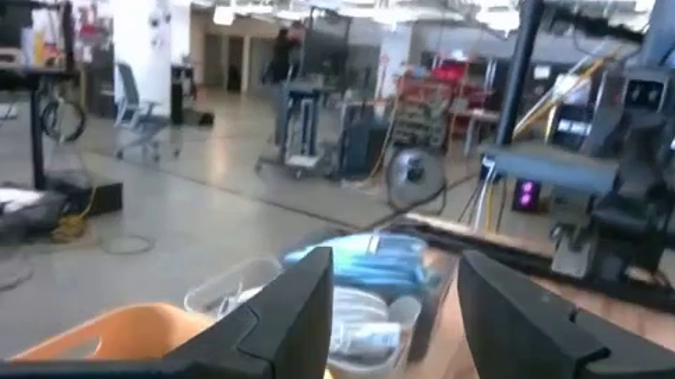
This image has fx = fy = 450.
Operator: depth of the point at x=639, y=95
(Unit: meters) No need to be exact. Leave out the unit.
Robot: 0.53
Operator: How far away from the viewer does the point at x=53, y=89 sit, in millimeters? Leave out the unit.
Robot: 3386
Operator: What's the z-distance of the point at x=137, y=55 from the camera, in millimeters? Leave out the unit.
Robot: 5792
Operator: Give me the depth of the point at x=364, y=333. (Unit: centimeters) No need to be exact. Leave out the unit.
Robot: 36
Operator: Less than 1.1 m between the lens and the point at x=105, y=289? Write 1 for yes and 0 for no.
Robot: 0
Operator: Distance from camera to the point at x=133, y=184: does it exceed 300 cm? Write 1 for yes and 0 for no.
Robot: 1
